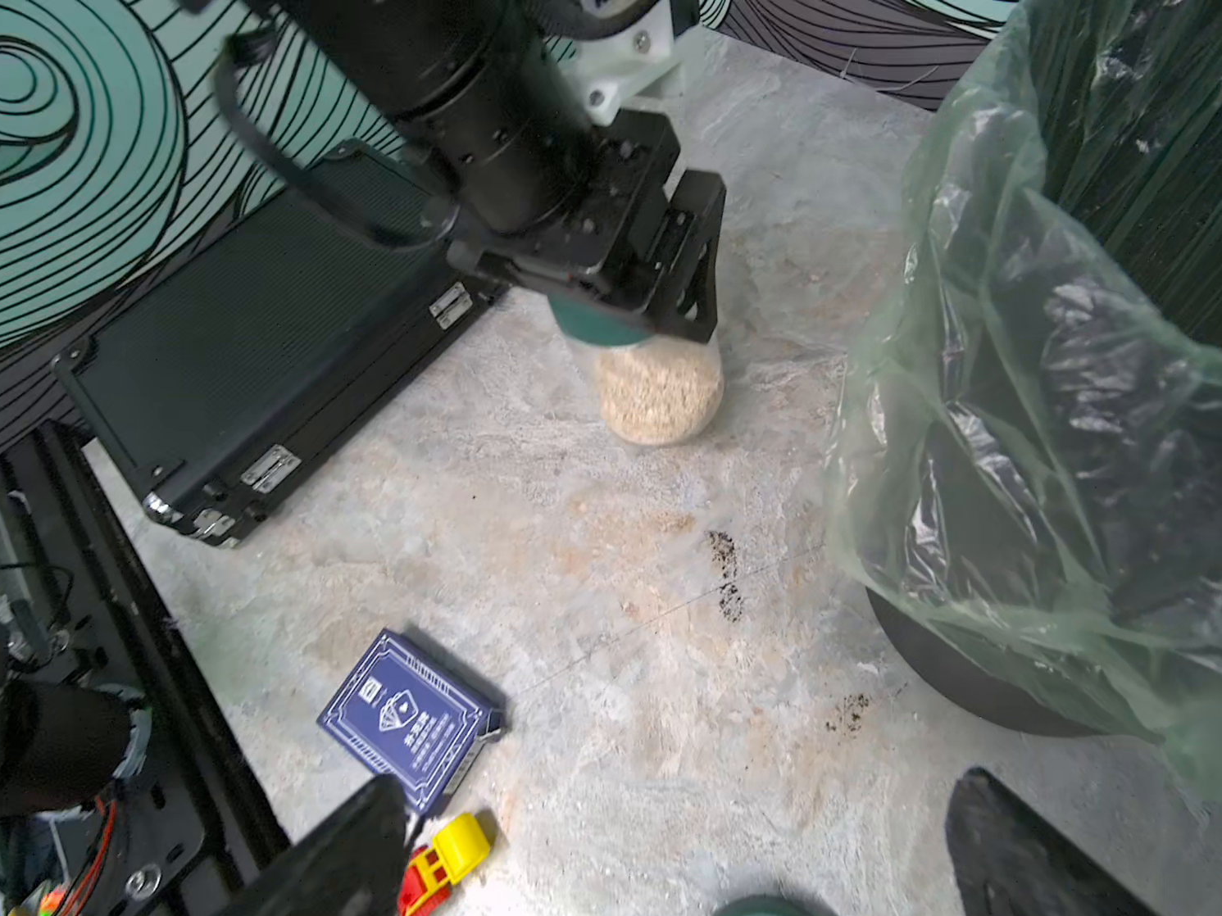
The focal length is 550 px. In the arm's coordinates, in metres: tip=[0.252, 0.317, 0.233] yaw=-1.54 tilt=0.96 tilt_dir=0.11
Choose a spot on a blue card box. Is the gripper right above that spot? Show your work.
Blue card box: at (411, 723)
Going straight down, the gripper lands at: (719, 804)
Offset right in the image ≈ -0.172 m
Offset up in the image ≈ 0.036 m
Image right, in the arm's axes = (cos(yaw), sin(yaw)) = (cos(-1.54), sin(-1.54)) = (0.031, -1.000)
Image up, in the arm's axes = (-sin(yaw), cos(yaw)) = (1.000, 0.031)
Move = offset right × image right + offset up × image up = -0.172 × (0.031, -1.000) + 0.036 × (1.000, 0.031) = (0.031, 0.173) m
Goal = tip + move = (0.252, 0.317) + (0.031, 0.173) = (0.283, 0.490) m
Length of the move = √(0.031² + 0.173²) = 0.176 m
Lined up (within 0.02 m)? 0.176 ≥ 0.02, so no
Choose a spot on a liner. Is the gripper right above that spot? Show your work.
Liner: at (1058, 383)
Going straight down, the gripper lands at: (719, 804)
Offset right in the image ≈ 0.079 m
Offset up in the image ≈ 0.071 m
Image right, in the arm's axes = (cos(yaw), sin(yaw)) = (cos(-1.54), sin(-1.54)) = (0.031, -1.000)
Image up, in the arm's axes = (-sin(yaw), cos(yaw)) = (1.000, 0.031)
Move = offset right × image right + offset up × image up = 0.079 × (0.031, -1.000) + 0.071 × (1.000, 0.031) = (0.073, -0.077) m
Goal = tip + move = (0.252, 0.317) + (0.073, -0.077) = (0.325, 0.240) m
Length of the move = √(0.073² + (-0.077)²) = 0.106 m
Lined up (within 0.02 m)? 0.106 ≥ 0.02, so no
